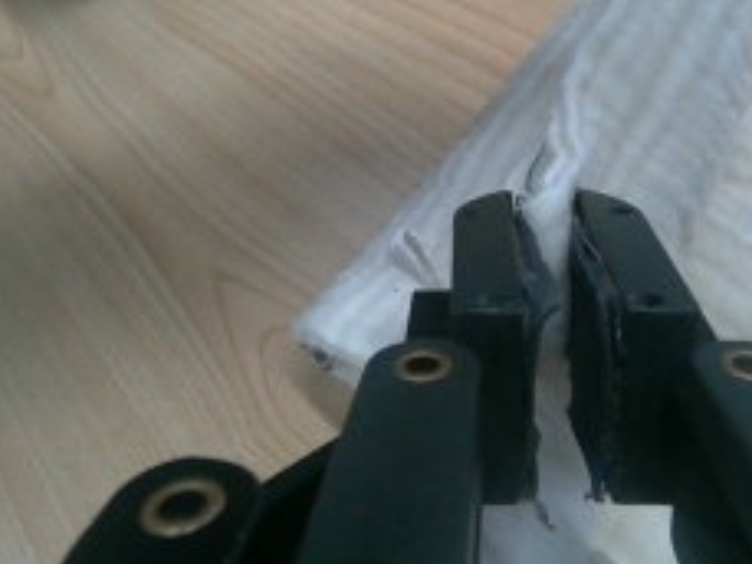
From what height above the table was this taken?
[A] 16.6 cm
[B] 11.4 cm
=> [A] 16.6 cm
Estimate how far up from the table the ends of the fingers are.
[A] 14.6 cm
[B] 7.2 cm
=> [B] 7.2 cm
